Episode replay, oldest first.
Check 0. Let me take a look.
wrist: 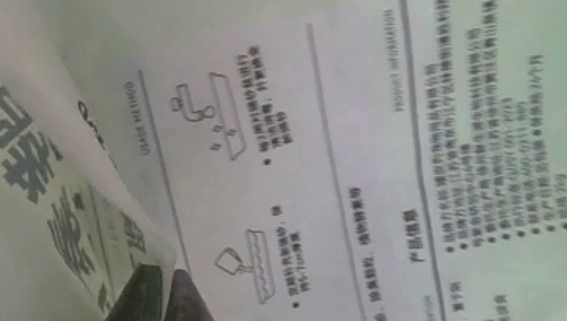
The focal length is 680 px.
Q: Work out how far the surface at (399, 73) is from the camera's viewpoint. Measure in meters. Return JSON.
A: {"value_m": 0.196}
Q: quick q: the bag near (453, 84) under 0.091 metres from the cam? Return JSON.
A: {"value": false}
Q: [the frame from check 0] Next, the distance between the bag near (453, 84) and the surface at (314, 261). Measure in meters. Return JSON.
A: {"value_m": 0.063}
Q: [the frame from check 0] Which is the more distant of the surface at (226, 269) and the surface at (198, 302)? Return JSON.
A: {"value": "surface at (226, 269)"}
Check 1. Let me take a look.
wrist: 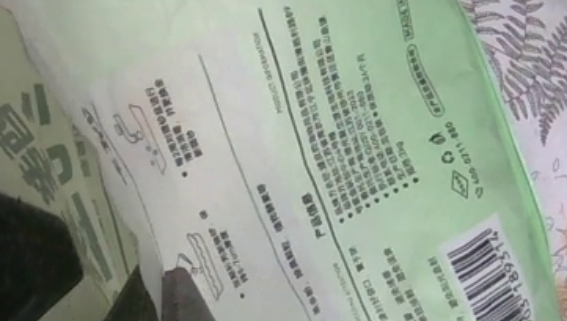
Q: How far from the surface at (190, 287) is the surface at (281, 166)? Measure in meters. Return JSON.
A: {"value_m": 0.081}
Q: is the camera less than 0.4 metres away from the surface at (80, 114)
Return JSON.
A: {"value": true}
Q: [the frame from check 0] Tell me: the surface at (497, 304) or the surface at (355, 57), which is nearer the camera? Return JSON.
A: {"value": "surface at (355, 57)"}
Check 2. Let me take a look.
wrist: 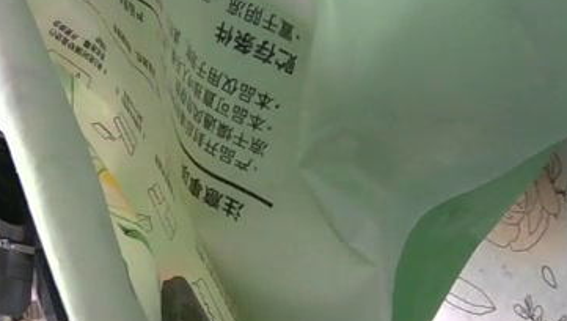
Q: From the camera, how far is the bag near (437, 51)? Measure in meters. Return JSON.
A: {"value_m": 0.116}
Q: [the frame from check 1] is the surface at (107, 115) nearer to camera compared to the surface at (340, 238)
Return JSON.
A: {"value": true}
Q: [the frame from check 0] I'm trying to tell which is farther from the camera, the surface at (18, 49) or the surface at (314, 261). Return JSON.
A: {"value": "surface at (314, 261)"}
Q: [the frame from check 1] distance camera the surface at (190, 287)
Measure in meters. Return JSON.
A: {"value_m": 0.127}
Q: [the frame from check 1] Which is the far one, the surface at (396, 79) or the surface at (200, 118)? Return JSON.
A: {"value": "surface at (396, 79)"}
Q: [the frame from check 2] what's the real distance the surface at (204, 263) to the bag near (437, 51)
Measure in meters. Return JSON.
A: {"value_m": 0.056}
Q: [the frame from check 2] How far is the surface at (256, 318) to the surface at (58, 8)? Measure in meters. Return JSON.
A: {"value_m": 0.072}
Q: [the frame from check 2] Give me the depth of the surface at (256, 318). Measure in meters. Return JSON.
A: {"value_m": 0.126}
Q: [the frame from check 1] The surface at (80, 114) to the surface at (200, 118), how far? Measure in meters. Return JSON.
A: {"value_m": 0.035}
